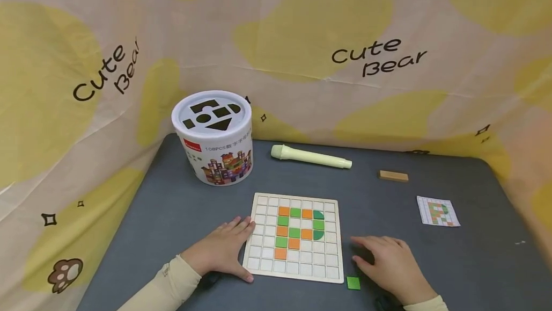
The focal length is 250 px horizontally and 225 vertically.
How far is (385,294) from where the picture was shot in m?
0.498

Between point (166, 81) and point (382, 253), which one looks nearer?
point (382, 253)

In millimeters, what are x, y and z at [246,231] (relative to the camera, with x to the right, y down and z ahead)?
(-68, 198, 582)

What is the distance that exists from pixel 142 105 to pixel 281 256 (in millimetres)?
515

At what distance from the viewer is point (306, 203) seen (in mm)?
679

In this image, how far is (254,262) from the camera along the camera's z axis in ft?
1.844

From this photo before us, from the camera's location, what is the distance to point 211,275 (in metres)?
0.516

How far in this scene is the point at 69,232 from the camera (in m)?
0.477

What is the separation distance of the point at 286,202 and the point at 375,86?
37.7cm

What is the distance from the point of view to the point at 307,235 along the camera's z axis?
0.613m

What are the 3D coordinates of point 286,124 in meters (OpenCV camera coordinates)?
(0.030, -0.099, 0.736)

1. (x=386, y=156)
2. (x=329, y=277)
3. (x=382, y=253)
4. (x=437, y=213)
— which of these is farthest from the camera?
(x=386, y=156)

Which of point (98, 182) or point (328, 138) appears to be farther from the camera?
point (328, 138)

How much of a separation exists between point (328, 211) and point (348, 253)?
0.120 metres

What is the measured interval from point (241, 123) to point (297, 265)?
377 millimetres

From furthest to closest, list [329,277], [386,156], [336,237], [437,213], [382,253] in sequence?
[386,156], [437,213], [336,237], [329,277], [382,253]

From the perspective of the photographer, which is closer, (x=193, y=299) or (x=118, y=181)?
(x=193, y=299)

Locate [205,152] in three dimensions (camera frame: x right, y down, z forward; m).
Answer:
(-0.161, -0.007, 0.568)

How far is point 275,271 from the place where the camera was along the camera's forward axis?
0.552 m

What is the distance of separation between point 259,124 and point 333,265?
0.443 m

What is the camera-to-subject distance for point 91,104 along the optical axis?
436 mm

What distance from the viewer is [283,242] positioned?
0.596 m

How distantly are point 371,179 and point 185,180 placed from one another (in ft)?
1.730
